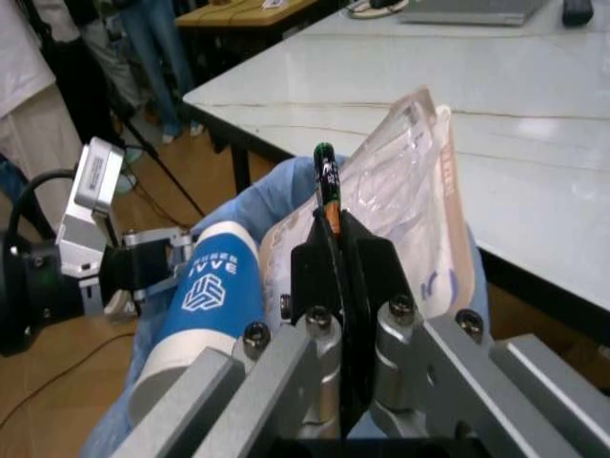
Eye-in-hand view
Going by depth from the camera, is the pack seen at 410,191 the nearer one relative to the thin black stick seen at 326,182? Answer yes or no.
no
